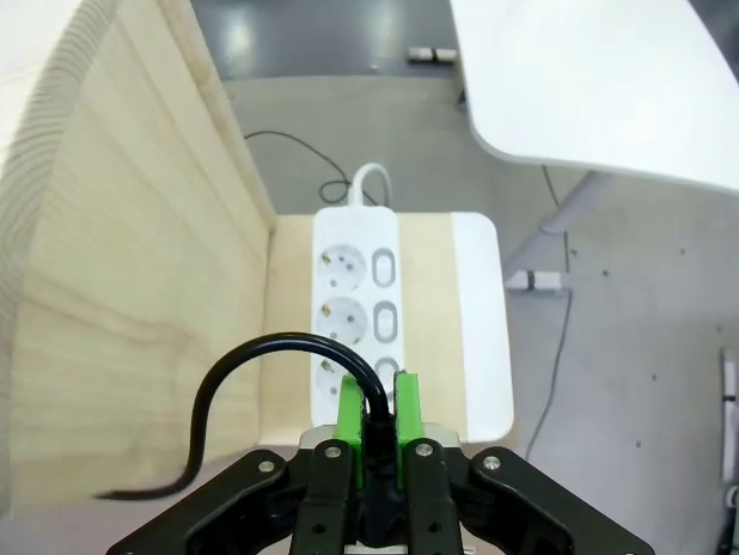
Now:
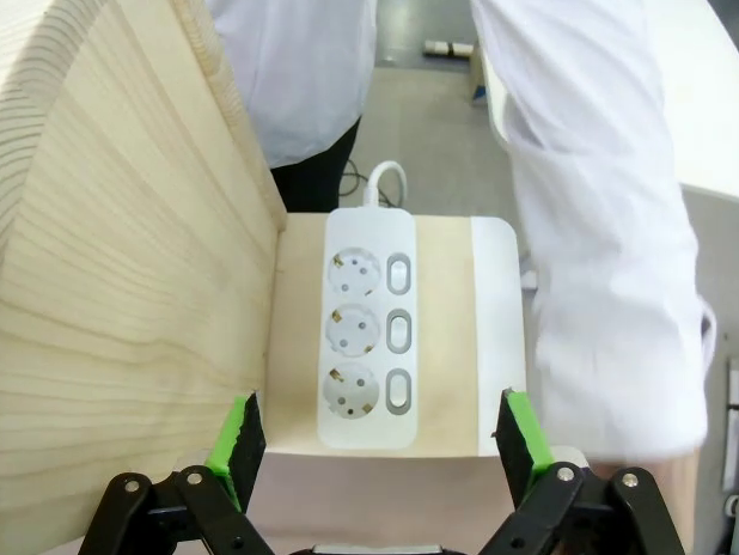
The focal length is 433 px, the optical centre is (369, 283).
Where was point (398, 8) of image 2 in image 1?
[382, 17]
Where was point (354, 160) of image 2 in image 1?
[341, 167]
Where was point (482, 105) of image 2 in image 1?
[464, 109]
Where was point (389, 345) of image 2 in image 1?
[376, 335]
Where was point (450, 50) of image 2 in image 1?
[434, 56]
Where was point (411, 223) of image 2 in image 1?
[394, 219]
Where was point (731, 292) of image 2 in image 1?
[720, 283]
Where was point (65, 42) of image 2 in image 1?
[81, 54]
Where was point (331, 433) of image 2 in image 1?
[324, 421]
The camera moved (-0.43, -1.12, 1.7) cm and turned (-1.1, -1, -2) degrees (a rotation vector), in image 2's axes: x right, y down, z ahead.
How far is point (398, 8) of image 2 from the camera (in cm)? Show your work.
Same point in image 1: (382, 17)
Lens distortion: too large to triangulate
Depth by eye: about 165.5 cm
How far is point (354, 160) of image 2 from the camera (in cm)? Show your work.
Same point in image 1: (341, 167)
Lens distortion: small
With the camera's turn undone = (341, 167) rotated by (1.1, 1, 2) degrees = (353, 157)
Disparity in y = 157 - 160 = -3 px, too small to triangulate
Depth by eye: about 142.2 cm
